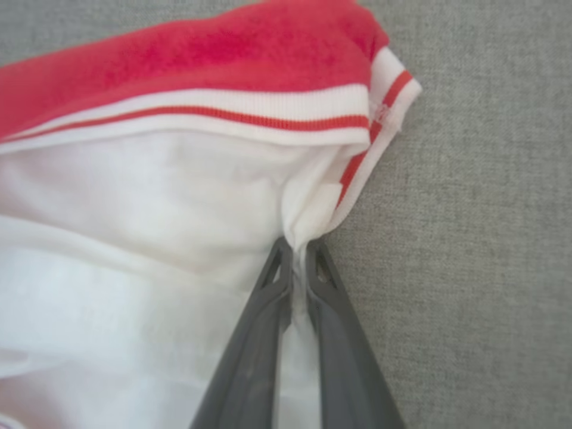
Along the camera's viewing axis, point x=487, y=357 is 8.5 centimeters out.
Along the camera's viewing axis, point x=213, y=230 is 9.6 centimeters out.
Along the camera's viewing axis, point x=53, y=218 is 10.6 centimeters out.
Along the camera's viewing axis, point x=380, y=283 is 9.0 centimeters out.
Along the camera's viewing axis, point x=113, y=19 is 10.7 centimeters out.
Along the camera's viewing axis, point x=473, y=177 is 8.6 centimeters out.
